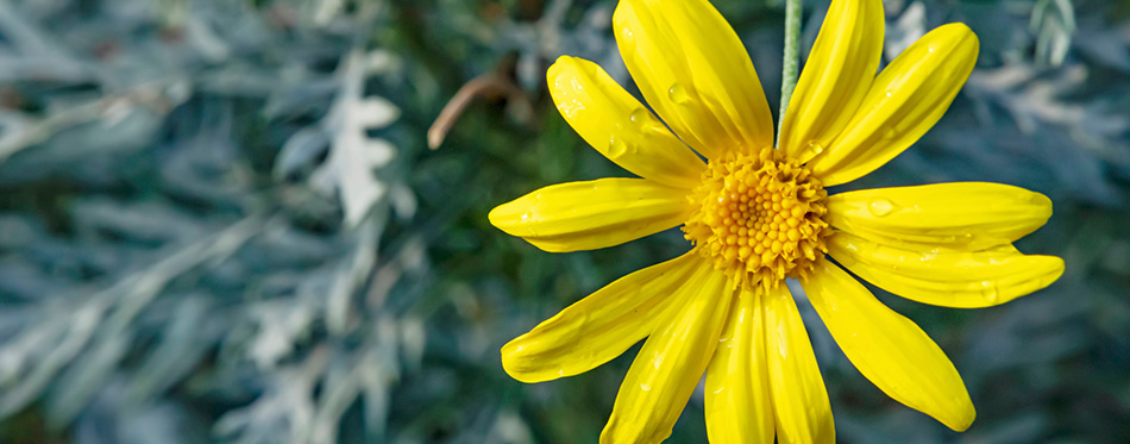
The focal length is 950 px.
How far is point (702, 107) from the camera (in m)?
0.088
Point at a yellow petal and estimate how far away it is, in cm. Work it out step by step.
Location: (947, 270)
Endpoints: (828, 251), (1054, 280)
Span in pixels = √((1054 - 828)² + (280 - 251)²) = 228 px
Physical span ≈ 2.0 cm
Distance from the camera = focal length · physical span / span in pixels = 950 · 2.0 / 228 = 8.3 cm
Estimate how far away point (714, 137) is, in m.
0.091
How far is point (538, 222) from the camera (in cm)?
8.4
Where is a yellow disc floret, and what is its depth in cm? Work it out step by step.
Location: (759, 218)
Endpoints: (698, 186), (824, 252)
Span in pixels = √((824 - 698)² + (252 - 186)²) = 142 px
Physical span ≈ 1.4 cm
Distance from the camera = focal length · physical span / span in pixels = 950 · 1.4 / 142 = 9.4 cm
